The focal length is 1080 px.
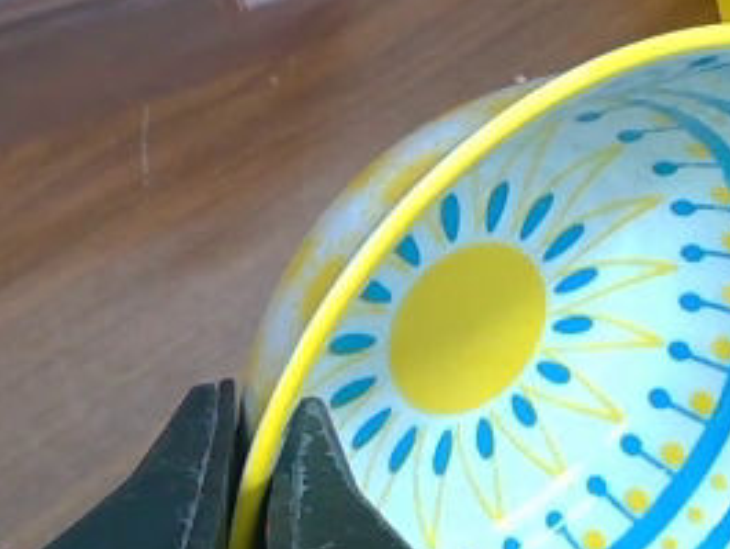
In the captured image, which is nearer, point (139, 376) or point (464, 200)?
point (464, 200)

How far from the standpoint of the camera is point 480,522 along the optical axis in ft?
0.624

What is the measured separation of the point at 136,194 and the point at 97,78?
0.051 meters

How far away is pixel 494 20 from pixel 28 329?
232 millimetres

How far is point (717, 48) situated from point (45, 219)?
31.2cm

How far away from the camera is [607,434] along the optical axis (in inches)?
7.67

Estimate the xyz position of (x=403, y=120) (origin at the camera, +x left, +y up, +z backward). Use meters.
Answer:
(-0.015, 0.063, -0.438)

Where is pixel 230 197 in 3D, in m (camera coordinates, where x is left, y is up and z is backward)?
(0.053, 0.030, -0.414)

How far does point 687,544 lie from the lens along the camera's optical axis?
19.0 centimetres

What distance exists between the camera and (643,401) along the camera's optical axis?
0.194 meters

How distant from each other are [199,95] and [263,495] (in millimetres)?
337

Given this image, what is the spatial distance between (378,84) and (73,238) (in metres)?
0.139

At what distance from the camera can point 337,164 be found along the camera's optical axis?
0.427 meters

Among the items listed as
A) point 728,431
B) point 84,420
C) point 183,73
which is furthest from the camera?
point 183,73

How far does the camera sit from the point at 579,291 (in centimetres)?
18.7

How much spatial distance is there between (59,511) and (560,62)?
0.273 metres

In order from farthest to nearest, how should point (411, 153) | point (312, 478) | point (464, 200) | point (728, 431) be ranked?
1. point (728, 431)
2. point (464, 200)
3. point (411, 153)
4. point (312, 478)

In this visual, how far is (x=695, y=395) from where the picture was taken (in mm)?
192

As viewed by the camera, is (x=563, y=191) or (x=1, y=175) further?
(x=1, y=175)

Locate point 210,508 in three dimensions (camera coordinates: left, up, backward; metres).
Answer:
(0.015, -0.022, -0.101)

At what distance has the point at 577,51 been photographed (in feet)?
1.528

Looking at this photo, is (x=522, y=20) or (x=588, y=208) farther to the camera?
(x=522, y=20)

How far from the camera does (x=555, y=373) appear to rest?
192 millimetres
